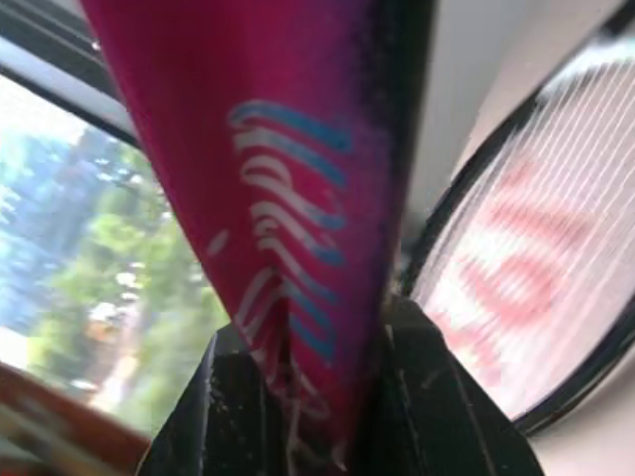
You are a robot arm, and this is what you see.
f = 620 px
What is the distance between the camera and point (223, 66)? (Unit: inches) roughly 2.4 in
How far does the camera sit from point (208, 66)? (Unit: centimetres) roughly 6.2 cm
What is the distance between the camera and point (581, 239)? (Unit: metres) roughly 0.460 m
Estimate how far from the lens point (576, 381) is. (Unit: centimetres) roughly 41.3 cm
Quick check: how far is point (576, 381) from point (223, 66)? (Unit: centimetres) roughly 40.9 cm
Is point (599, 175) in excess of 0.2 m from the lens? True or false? true
